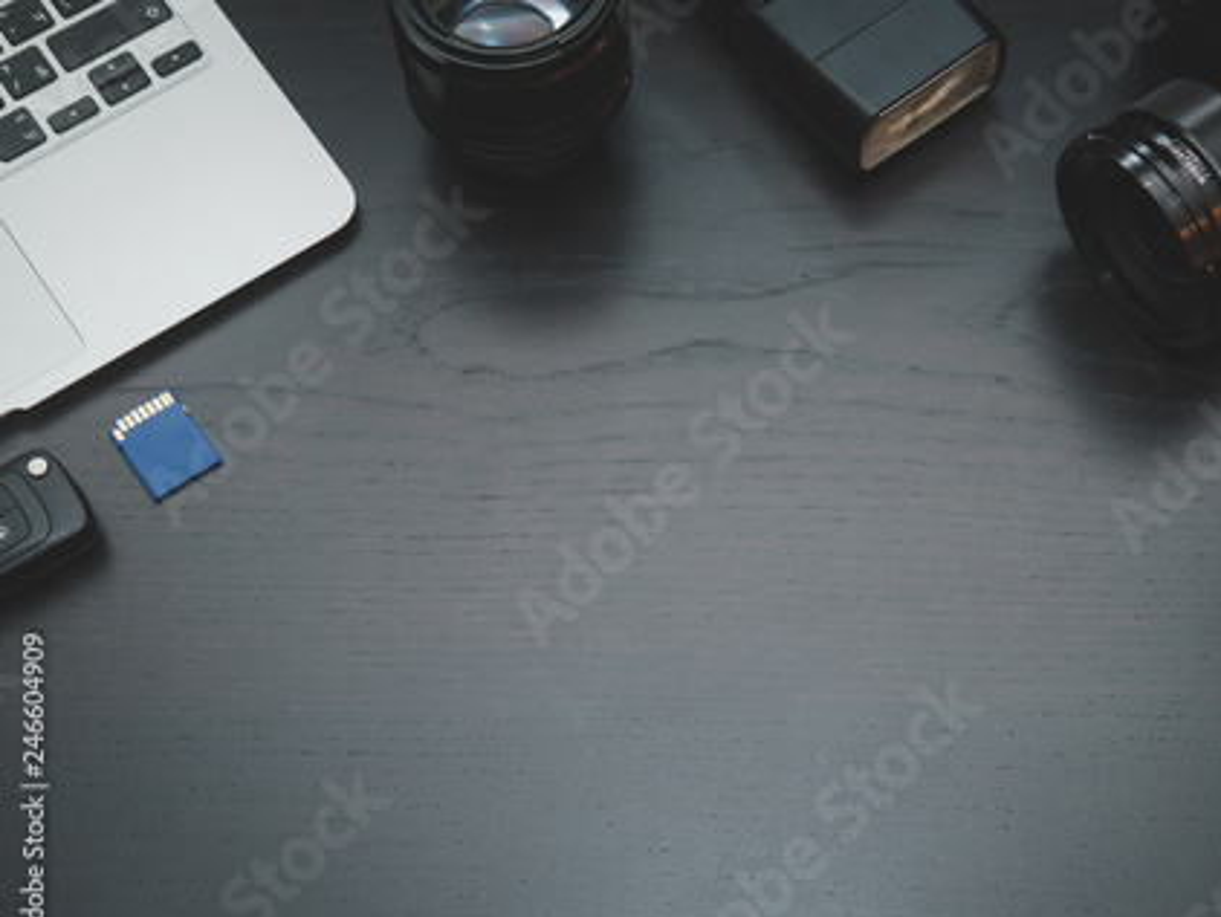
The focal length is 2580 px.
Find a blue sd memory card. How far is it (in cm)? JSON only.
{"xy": [163, 444], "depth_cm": 74.7}
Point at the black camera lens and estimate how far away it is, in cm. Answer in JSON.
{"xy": [1216, 192], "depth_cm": 71.3}
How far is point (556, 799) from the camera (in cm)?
71.7
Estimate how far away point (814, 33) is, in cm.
75.8
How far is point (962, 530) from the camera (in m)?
0.739
